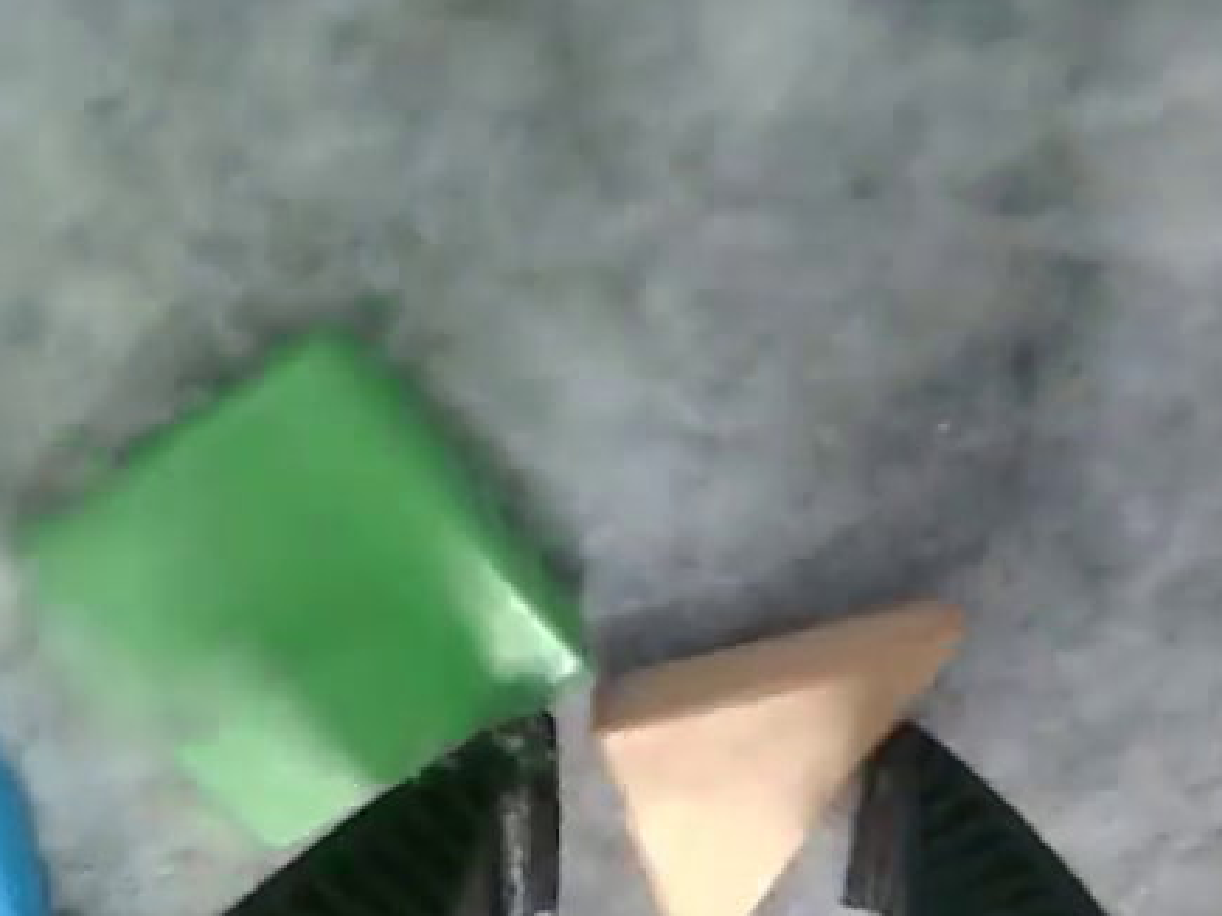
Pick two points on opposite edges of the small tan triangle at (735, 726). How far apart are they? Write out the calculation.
True size: about 2.0 cm
Edge pixels: (656, 666), (830, 799)
Size in pixels = sqrt((830 - 656)^2 + (799 - 666)^2) = 219 px
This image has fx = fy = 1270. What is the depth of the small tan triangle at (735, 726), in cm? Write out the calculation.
Depth = focal length * true size / size in pixels = 1270 * 2.0 / 219 = 11.6 cm
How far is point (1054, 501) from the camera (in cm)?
11.1
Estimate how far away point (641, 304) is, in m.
0.10
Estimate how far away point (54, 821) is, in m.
0.13
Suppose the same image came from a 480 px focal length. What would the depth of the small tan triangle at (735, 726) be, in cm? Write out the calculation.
Depth = focal length * true size / size in pixels = 480 * 2.0 / 219 = 4.4 cm
